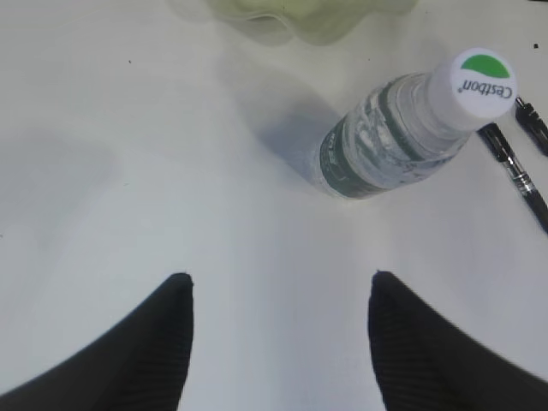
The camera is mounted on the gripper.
Can you measure the surface at (330, 166) to the surface at (116, 74)? In centimeters, please. A rough figure will do.
17 cm
In the actual world, the surface at (258, 154) is how far from the surface at (148, 137)? In centimeters, please. A rough figure will do.
8 cm
How far does the camera sit from the surface at (148, 137)? In centimeters, please. A rough figure will do.
31 cm
Please tell me the depth of the surface at (372, 40) as seen from the camera. In centimeters, please. A rough figure will do.
35 cm
Work out how far the surface at (432, 245) is from the camera's viewpoint. In centimeters, please. A rough figure will do.
34 cm
How distant is the surface at (432, 245) from the surface at (362, 87)? In centimeters, please. A rough figure will do.
14 cm
What's the distance to the surface at (330, 166) from the camera position? In centimeters, please. A rough figure will do.
28 cm
